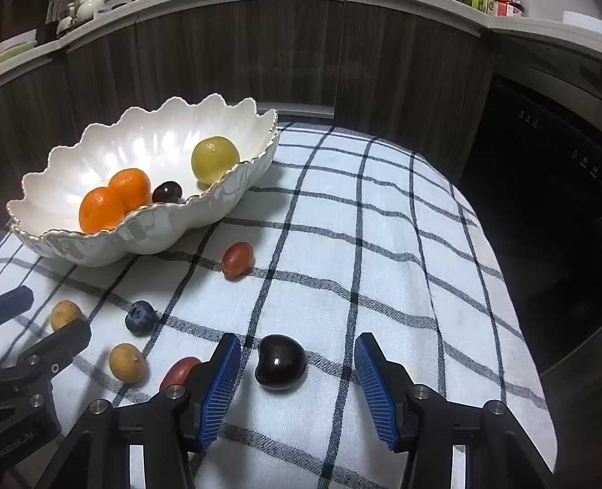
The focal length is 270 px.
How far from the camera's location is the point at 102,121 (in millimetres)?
721

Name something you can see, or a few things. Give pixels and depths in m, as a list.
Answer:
- cloth [315, 418]: 0.115 m

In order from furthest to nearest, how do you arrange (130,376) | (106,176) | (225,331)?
(106,176)
(225,331)
(130,376)

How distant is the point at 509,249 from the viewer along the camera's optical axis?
0.458m

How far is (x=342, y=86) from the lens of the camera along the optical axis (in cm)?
62.5

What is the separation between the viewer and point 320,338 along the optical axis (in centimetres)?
15.0

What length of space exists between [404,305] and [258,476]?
132 millimetres

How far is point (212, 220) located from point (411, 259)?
146mm

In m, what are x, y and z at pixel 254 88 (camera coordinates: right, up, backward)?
(-0.125, 0.428, -0.654)

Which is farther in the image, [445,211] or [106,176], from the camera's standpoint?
[106,176]

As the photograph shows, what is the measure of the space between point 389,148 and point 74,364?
0.409m

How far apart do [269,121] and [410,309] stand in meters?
0.208

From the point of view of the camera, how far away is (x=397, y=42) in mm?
512

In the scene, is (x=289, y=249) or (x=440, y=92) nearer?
(x=289, y=249)

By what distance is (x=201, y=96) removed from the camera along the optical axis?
676 mm

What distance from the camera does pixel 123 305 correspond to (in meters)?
0.160

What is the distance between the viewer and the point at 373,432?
0.108 metres

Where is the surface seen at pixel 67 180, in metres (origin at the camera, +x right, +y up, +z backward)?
(-0.273, 0.083, -0.231)
